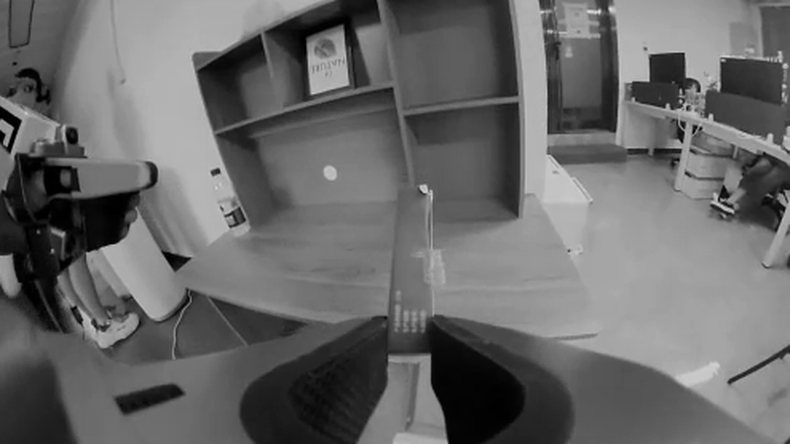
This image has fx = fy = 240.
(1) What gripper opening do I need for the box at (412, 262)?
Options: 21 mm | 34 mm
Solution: 21 mm
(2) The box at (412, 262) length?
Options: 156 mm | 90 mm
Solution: 90 mm
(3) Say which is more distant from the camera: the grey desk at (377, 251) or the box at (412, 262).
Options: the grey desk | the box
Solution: the grey desk
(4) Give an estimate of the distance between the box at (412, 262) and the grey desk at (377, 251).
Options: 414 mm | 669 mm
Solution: 414 mm
